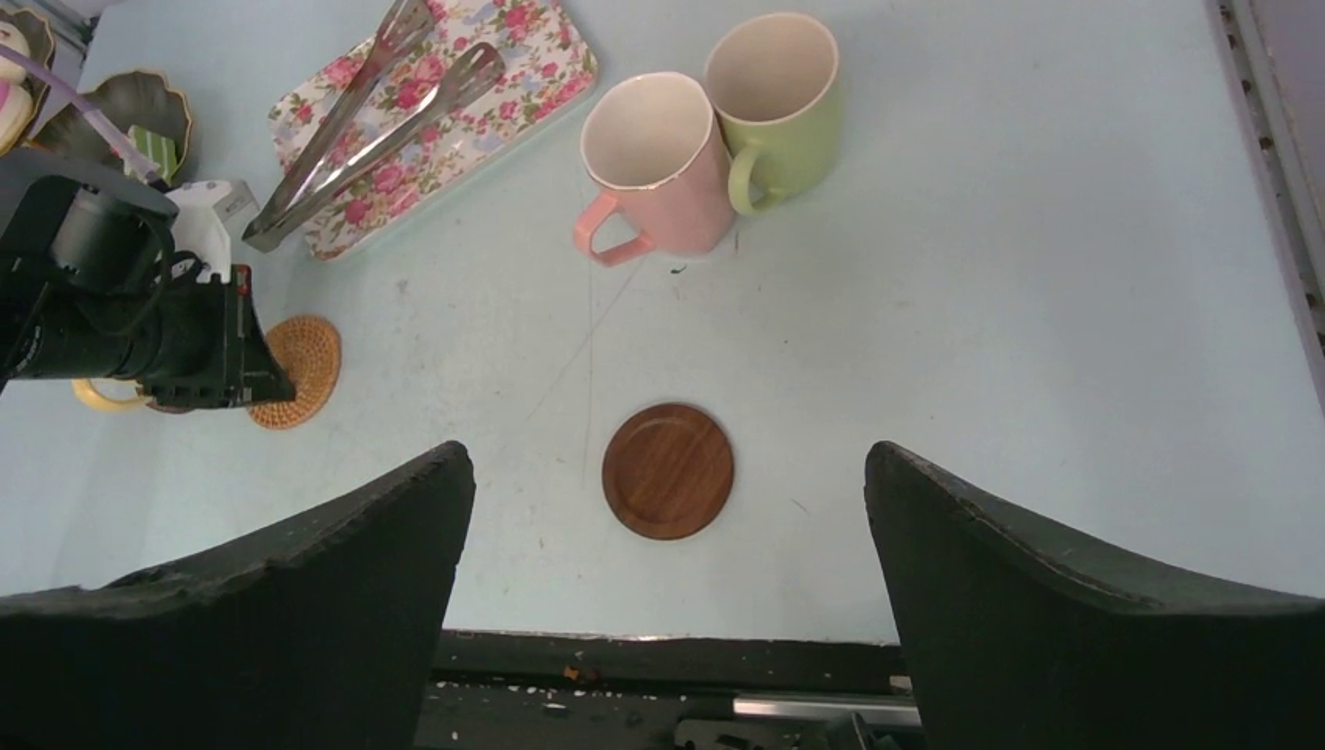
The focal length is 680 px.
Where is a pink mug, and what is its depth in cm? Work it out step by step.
Position in the image: (650, 139)
Endpoints: (638, 77), (657, 248)
Size in pixels = √((657 − 638)² + (248 − 77)²) = 172 px
Actual size ≈ 10.7 cm
Distance from the camera = focal length × actual size ÷ size in pixels = 680 × 10.7 ÷ 172 = 42.3 cm
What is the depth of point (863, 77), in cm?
49.7
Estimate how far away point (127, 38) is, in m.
0.786
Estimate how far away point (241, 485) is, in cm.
54.7
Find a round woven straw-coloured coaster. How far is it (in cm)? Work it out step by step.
Position in the image: (300, 339)
Endpoints: (285, 428), (311, 316)
Size in pixels = √((311 − 285)² + (428 − 316)²) = 115 px
Actual size ≈ 9.8 cm
Distance from the camera = focal length × actual size ÷ size in pixels = 680 × 9.8 ÷ 115 = 57.9 cm
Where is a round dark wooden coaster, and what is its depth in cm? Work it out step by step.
Position in the image: (669, 464)
Endpoints: (668, 403), (668, 539)
Size in pixels = 539 − 403 = 136 px
Actual size ≈ 9.0 cm
Distance from the camera = focal length × actual size ÷ size in pixels = 680 × 9.0 ÷ 136 = 45.0 cm
